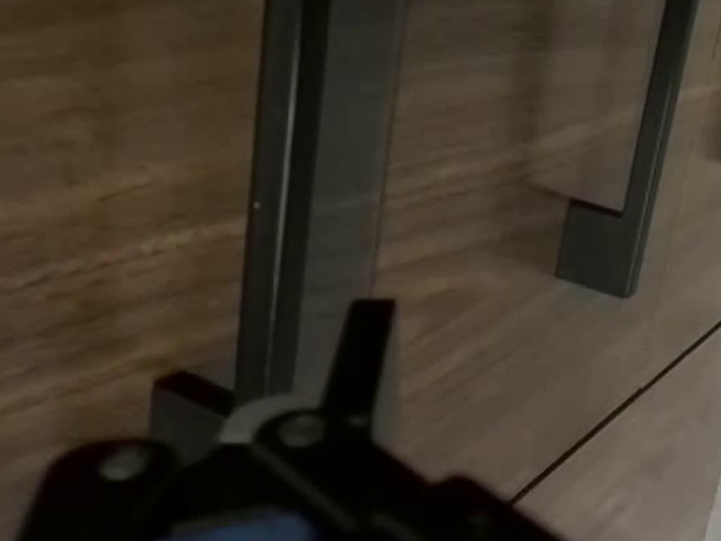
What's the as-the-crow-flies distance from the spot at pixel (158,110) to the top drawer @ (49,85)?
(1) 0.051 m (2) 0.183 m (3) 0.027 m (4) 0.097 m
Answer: (3) 0.027 m
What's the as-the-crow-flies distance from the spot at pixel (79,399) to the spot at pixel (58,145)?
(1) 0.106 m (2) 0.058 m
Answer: (2) 0.058 m
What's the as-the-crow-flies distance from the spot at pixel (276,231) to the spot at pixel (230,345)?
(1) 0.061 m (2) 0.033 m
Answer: (1) 0.061 m
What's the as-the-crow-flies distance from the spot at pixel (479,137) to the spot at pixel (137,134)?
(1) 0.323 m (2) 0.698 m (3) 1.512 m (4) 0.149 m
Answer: (4) 0.149 m
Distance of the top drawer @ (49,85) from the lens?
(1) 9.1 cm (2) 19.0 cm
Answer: (2) 19.0 cm
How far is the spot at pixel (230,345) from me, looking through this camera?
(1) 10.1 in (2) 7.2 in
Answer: (1) 10.1 in
